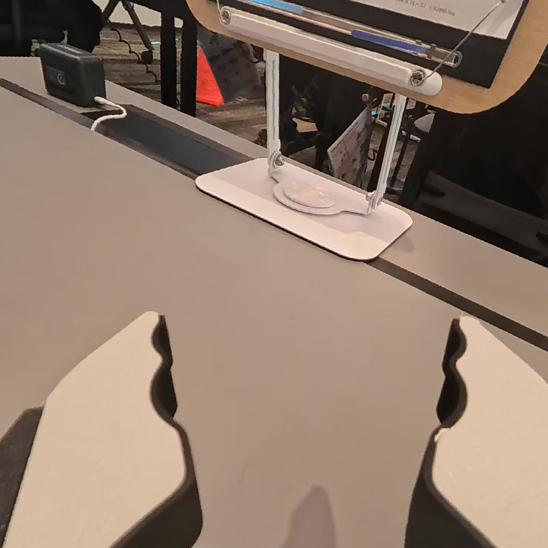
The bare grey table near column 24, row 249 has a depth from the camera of 13.7 inches.
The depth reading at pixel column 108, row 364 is 3.9 inches.
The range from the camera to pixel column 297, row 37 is 15.7 inches.
